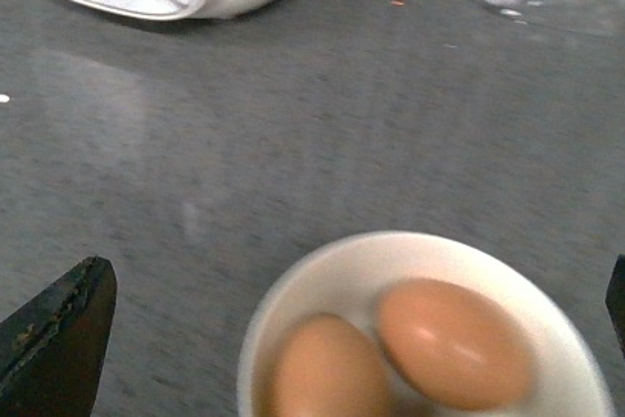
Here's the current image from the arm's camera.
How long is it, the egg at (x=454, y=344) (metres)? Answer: Approximately 0.059 m.
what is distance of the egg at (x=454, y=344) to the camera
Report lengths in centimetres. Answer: Close to 21.2 cm.
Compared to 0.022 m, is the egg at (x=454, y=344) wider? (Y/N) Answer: Y.
